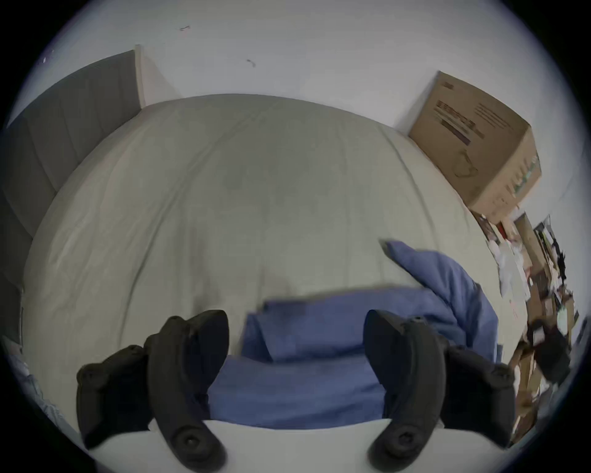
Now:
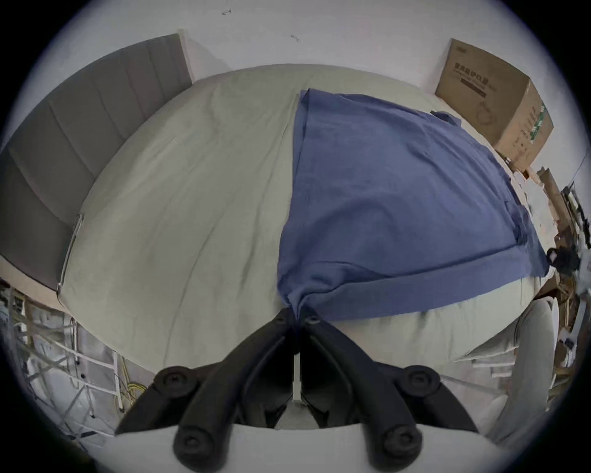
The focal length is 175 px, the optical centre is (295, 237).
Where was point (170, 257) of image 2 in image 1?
out of view
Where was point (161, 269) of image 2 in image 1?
out of view
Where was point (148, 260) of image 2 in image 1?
out of view
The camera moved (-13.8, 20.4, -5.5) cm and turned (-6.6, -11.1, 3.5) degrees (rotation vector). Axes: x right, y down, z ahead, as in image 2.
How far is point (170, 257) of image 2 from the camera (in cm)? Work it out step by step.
Same point in image 1: out of view, so can't triangulate
Depth by eye ≈ 14.5 cm
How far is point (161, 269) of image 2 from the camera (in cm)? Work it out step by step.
Same point in image 1: out of view, so can't triangulate
Depth by eye ≈ 14.0 cm
